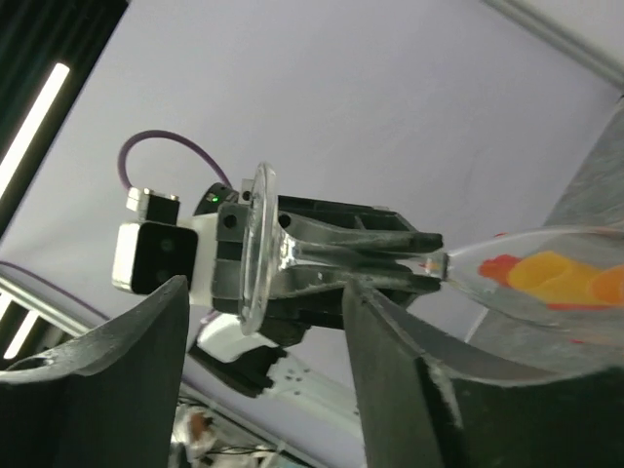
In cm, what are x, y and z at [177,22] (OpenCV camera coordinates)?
(-27.0, -42.5, 82.3)

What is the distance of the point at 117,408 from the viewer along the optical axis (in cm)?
7.4

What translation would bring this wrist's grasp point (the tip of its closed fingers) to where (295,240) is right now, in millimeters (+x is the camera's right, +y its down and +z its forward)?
(8, -14, 53)

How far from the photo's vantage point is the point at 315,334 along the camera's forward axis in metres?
0.91

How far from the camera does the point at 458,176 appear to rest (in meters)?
0.91

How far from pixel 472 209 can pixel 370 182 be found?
0.731 ft

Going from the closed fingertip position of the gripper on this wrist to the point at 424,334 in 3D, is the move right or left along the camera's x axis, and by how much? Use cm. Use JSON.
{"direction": "right", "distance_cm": 4.1}

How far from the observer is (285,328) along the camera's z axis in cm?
35.1

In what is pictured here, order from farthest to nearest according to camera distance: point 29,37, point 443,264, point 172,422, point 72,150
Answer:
point 29,37 → point 72,150 → point 443,264 → point 172,422

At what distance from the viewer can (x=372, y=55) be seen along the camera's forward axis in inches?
34.13

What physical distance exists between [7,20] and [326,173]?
6.471 ft

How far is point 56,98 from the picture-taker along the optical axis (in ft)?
8.02

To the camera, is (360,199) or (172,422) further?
(360,199)

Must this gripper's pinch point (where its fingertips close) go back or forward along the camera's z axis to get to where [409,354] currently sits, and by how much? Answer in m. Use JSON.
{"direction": "back", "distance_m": 0.066}

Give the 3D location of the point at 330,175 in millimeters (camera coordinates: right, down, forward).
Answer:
(35, -120, 883)

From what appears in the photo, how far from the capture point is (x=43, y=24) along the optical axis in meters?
2.06

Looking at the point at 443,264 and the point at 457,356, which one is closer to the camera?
the point at 457,356

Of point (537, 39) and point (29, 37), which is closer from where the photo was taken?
point (537, 39)

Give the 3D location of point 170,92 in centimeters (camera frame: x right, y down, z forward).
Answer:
(-29.0, -29.0, 83.5)

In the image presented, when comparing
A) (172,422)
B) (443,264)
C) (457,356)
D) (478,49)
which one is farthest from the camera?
(478,49)

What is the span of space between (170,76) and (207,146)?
0.16 metres

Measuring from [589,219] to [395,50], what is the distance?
0.47 m

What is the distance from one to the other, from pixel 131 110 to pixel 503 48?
2.519 ft

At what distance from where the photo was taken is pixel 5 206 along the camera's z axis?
2.52 m

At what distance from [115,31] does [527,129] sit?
0.87 meters

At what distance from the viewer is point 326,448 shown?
3.007ft

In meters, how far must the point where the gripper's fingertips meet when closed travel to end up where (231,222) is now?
0.09
